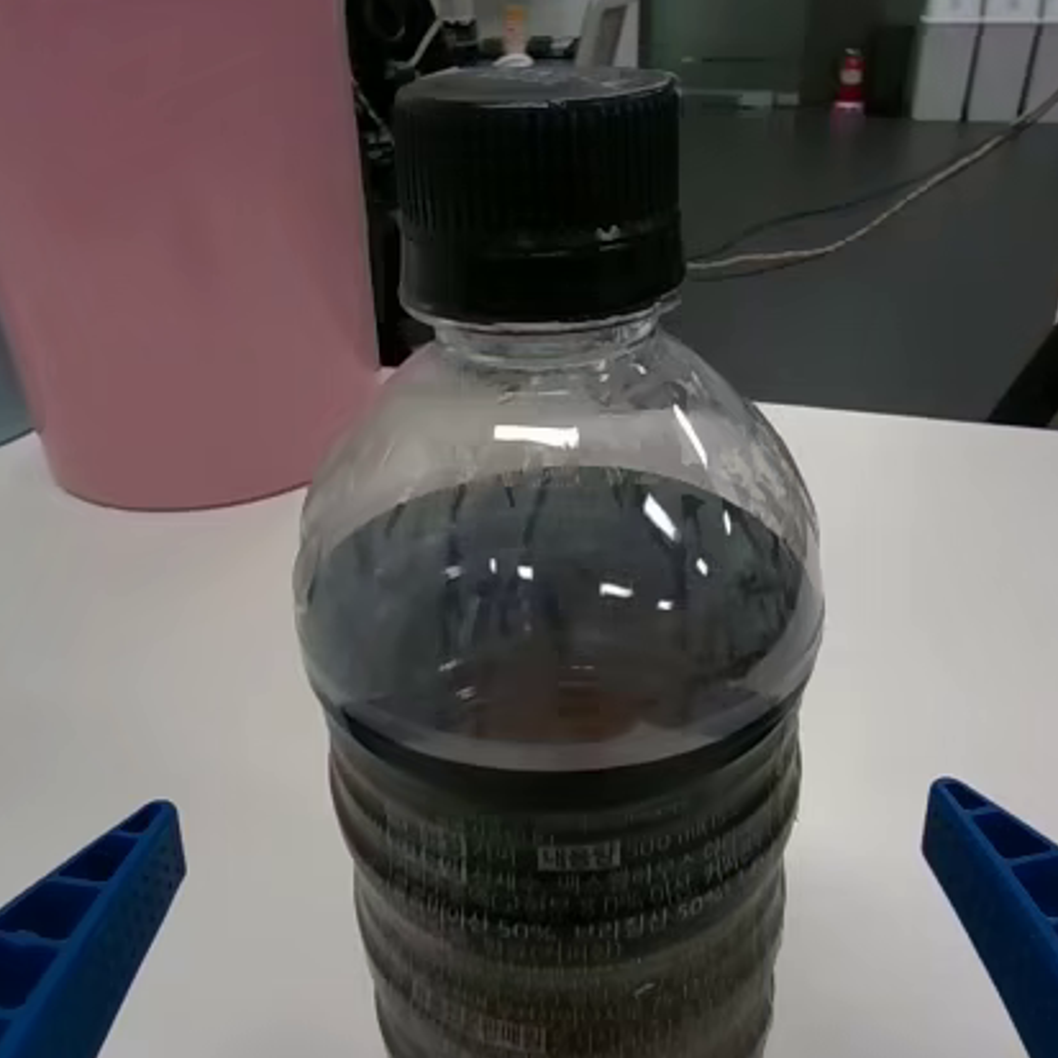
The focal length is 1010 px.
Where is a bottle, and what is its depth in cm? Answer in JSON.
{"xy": [562, 708], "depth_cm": 10.6}
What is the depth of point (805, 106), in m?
6.161
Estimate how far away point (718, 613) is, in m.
0.109
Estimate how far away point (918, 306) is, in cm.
310.5
